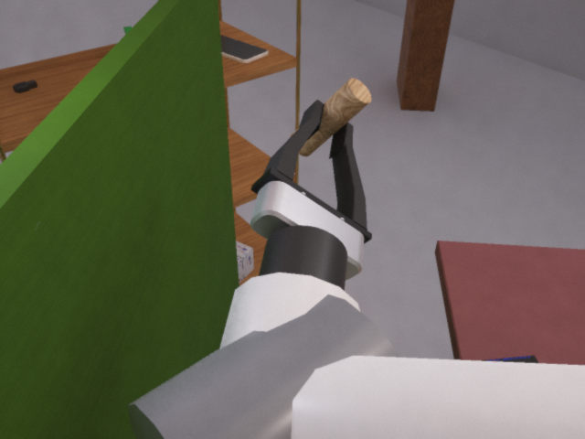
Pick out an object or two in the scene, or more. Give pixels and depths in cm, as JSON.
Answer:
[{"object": "cylinder", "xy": [338, 112], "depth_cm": 42.2}]

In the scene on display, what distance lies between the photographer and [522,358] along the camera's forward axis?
0.663m

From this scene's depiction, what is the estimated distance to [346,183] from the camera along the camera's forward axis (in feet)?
1.340

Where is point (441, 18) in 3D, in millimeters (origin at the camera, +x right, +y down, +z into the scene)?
(702, -942, 2546)

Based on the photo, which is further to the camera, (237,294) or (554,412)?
(237,294)

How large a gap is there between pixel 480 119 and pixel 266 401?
2786 millimetres

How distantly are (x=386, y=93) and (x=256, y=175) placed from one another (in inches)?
75.69

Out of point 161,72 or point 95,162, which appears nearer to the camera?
point 95,162

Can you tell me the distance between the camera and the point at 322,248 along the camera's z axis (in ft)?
1.051

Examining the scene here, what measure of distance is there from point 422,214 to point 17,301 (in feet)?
6.459

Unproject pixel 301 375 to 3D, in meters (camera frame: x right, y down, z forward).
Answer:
(0.004, 0.069, 0.240)

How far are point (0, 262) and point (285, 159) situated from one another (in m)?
0.181

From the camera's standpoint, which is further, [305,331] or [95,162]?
[95,162]

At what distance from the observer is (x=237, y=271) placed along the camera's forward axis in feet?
3.174

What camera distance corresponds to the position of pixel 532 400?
18.8cm

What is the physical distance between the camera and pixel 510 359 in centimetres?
66.2

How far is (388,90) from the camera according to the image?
119.88 inches

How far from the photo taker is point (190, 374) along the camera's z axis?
249 mm
